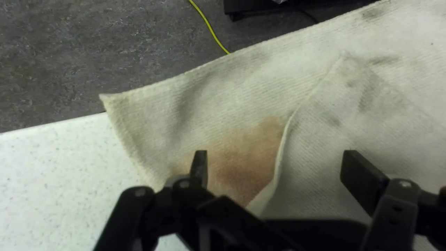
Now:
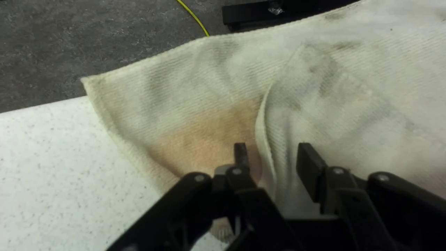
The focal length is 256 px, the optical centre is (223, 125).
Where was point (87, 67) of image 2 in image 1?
[86, 58]
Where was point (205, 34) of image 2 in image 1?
[207, 25]
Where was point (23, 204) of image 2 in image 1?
[31, 223]
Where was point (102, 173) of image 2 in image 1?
[109, 193]
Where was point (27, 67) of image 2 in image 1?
[25, 59]
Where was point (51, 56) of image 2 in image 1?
[49, 47]
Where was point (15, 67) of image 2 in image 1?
[13, 58]
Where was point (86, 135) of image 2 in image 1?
[92, 155]
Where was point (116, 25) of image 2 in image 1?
[114, 15]
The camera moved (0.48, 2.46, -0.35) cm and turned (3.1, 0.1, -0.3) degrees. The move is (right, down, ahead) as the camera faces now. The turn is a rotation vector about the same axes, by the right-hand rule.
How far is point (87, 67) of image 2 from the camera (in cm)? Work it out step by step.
Same point in image 1: (86, 58)
Lens distortion: small
Corrected for the turn = (86, 58) rotated by (-3.1, -0.1, 0.3) degrees = (87, 72)
Disparity in y = 72 − 67 = 5 px, too small to triangulate
Estimated depth ≈ 112.7 cm
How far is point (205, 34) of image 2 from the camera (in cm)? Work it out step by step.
Same point in image 1: (207, 25)
Lens distortion: small
Corrected for the turn = (207, 25) rotated by (-3.1, -0.1, 0.3) degrees = (207, 41)
Disparity in y = 41 − 34 = 7 px, too small to triangulate
Estimated depth ≈ 108.1 cm
